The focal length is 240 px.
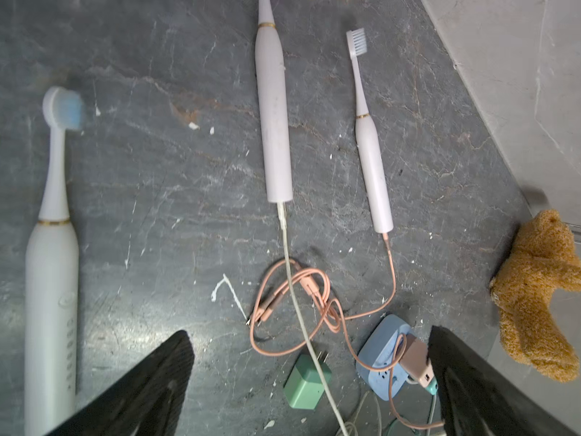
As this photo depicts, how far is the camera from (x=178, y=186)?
0.207m

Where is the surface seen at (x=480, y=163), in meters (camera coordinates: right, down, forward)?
(0.346, -0.092, 0.409)

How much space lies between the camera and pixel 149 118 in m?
0.189

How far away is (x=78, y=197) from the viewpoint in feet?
0.598

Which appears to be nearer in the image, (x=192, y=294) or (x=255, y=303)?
(x=192, y=294)

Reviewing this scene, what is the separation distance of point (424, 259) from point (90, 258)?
0.417 m

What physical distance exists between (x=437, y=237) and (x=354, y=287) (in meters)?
0.182

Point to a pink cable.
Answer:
[391, 264]

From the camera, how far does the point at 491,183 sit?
0.442 m

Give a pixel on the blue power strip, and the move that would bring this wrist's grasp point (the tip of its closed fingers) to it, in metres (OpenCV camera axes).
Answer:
(377, 363), offset (0.112, 0.139, 0.234)

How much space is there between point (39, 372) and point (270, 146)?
0.213 m

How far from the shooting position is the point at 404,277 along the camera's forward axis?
37.1 cm

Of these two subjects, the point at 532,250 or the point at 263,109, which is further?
the point at 532,250

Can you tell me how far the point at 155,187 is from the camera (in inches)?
7.89

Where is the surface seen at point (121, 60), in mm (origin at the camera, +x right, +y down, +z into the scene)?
(-115, -102, 175)

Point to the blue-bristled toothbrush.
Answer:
(51,271)

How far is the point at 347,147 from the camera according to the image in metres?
0.272

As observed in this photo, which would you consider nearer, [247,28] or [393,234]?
[247,28]

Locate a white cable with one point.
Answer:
(284, 245)

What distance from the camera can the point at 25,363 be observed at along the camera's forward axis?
0.584ft

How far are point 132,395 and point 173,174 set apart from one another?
6.40 inches
